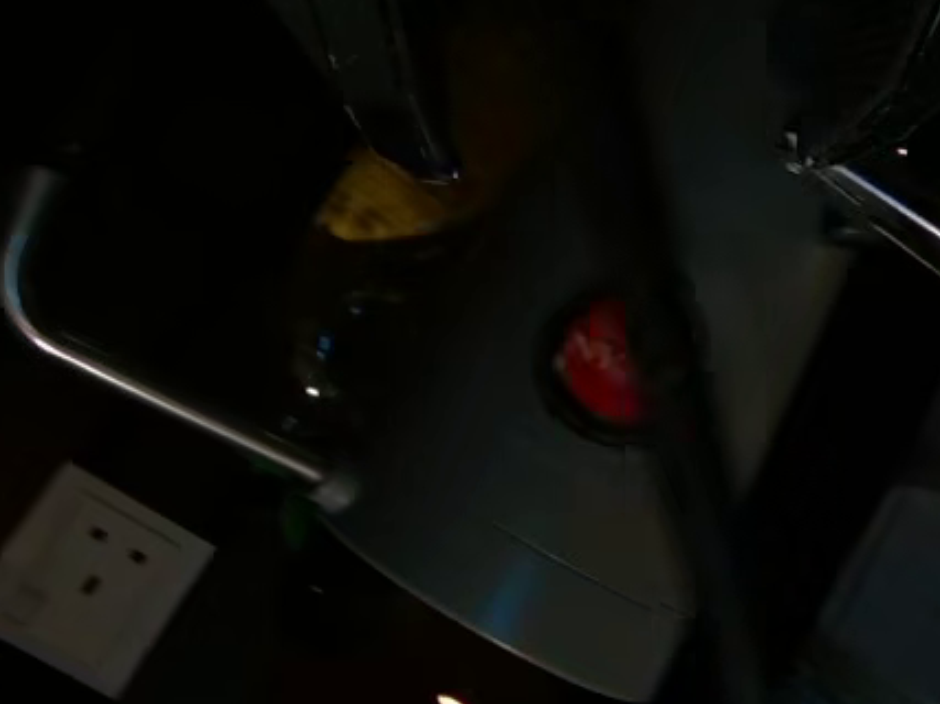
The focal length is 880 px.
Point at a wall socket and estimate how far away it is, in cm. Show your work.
Location: (93, 575)
Edges: (37, 657), (137, 504)
Span in the image = √((137 − 37)² + (657 − 504)²) = 183 px
Actual span ≈ 8.1 cm
Depth = focal length × actual span ÷ span in the image = 880 × 8.1 ÷ 183 = 39.0 cm
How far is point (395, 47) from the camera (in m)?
0.082
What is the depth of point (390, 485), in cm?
23.4
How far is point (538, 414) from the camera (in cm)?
23.4
